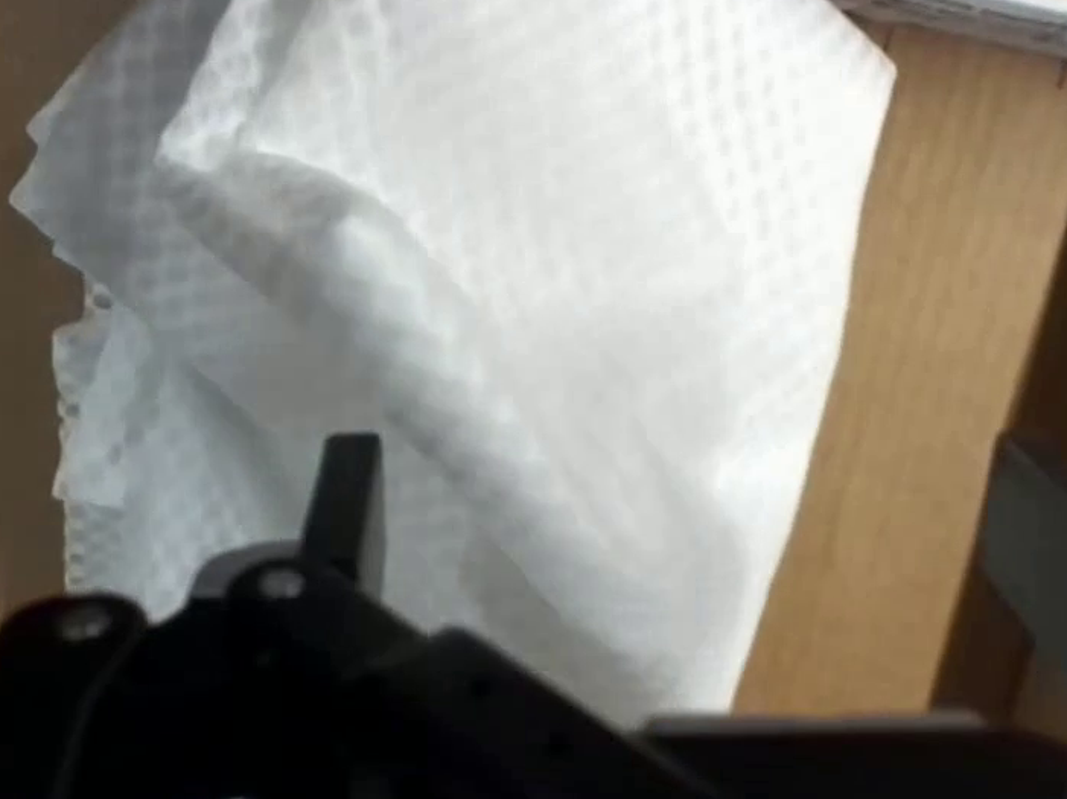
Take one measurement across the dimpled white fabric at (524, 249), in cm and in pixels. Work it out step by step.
Actual size ≈ 16.8 cm
Opposite edges: (34, 135), (841, 323)
Apparent size = √((841 − 34)² + (323 − 135)²) = 829 px
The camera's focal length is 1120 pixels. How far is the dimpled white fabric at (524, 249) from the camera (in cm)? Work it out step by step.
Distance = focal length × actual size / apparent size = 1120 × 16.8 / 829 = 22.7 cm
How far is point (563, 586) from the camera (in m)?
0.220
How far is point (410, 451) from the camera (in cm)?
21.8
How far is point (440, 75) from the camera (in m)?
0.199
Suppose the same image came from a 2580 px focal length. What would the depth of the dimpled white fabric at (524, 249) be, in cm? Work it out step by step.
Distance = focal length × actual size / apparent size = 2580 × 16.8 / 829 = 52.3 cm
